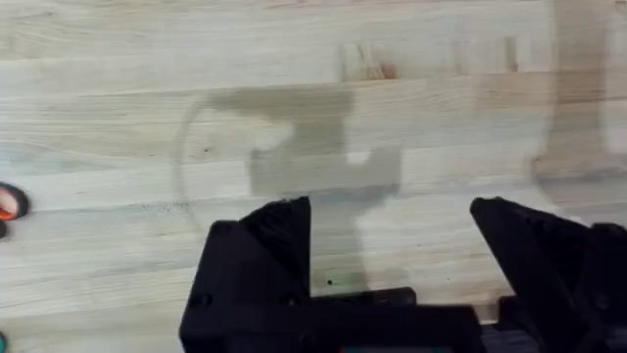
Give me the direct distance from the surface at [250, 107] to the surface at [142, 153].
~15 centimetres
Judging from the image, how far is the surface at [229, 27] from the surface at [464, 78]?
~31 centimetres
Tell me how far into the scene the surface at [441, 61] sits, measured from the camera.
~46 centimetres
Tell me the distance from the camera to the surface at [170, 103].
~45 centimetres
